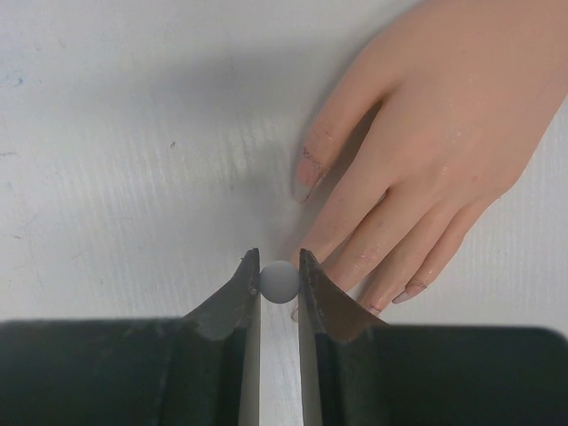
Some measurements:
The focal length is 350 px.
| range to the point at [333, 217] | 0.152 metres |
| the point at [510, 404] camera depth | 0.030 metres |
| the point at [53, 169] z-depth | 0.174 metres |
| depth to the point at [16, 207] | 0.178 metres |
